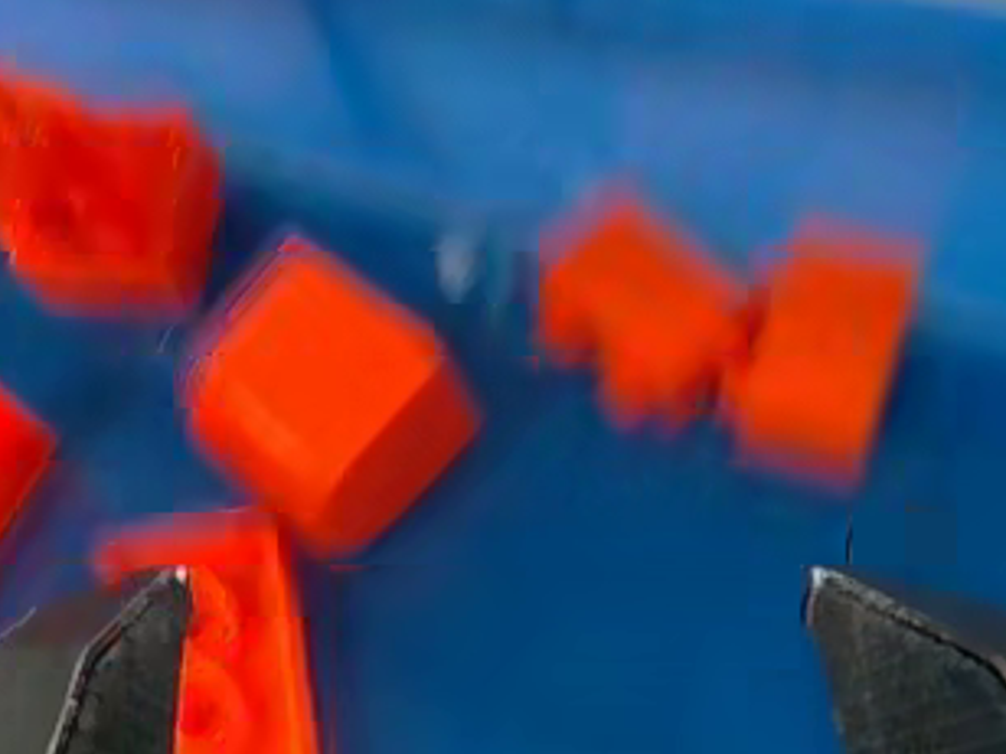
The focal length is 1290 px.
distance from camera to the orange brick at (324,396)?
Approx. 7.8 in
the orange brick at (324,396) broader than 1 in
Yes
